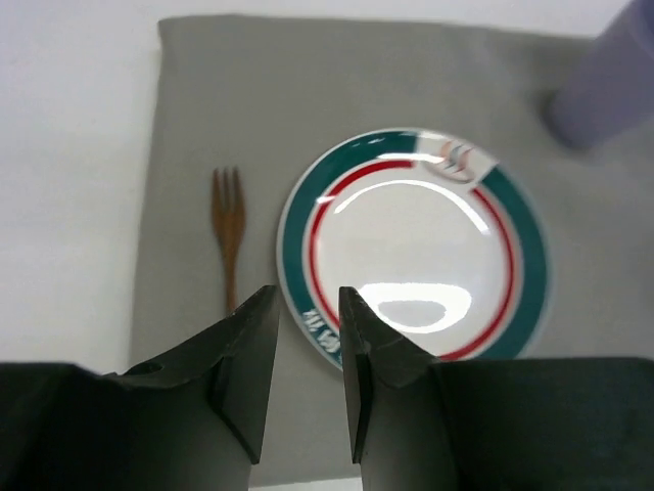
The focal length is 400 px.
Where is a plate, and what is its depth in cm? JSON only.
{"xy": [414, 246], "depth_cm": 30.6}
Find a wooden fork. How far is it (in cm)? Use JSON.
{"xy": [229, 240], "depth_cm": 28.1}
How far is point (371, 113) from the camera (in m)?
0.327
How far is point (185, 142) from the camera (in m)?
0.301
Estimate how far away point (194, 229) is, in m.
0.283
